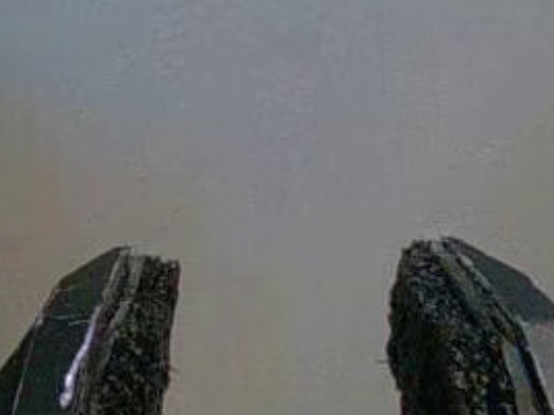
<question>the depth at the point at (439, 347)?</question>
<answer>approximately 0.087 m</answer>
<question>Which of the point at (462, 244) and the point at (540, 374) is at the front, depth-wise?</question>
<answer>the point at (540, 374)</answer>
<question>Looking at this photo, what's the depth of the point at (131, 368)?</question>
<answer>approximately 0.084 m</answer>
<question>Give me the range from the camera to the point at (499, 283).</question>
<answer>approximately 0.089 m</answer>
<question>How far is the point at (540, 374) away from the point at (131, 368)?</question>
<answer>approximately 0.038 m</answer>
